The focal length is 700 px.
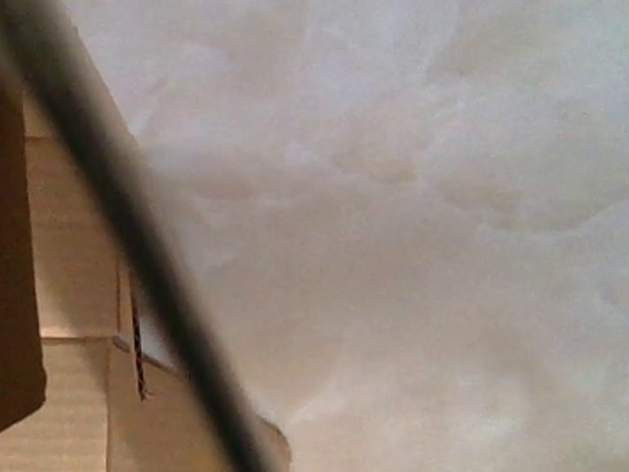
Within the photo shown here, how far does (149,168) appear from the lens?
17.1cm

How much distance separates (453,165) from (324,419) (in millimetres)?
61

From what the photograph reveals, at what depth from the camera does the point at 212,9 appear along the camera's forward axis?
16.8cm

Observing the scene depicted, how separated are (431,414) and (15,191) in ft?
0.375

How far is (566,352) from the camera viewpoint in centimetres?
14.0

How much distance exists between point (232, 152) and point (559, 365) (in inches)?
3.30

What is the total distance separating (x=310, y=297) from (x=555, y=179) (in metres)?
0.055

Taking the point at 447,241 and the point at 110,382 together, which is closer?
the point at 447,241

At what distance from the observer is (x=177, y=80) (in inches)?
6.70

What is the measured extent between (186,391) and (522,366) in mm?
77

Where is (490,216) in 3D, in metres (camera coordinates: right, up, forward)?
(0.035, 0.004, 0.146)

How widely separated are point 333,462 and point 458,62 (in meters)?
0.089

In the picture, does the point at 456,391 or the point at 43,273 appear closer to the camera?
the point at 456,391

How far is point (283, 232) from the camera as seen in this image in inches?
6.27

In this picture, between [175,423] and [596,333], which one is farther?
[175,423]

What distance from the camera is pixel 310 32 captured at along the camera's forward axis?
0.525 ft

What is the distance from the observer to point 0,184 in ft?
0.551

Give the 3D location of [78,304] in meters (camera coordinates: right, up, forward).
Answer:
(-0.060, -0.017, 0.171)

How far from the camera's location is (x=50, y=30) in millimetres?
190

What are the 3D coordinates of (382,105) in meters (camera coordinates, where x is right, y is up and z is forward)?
(0.014, 0.028, 0.154)

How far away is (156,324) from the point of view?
0.556 feet
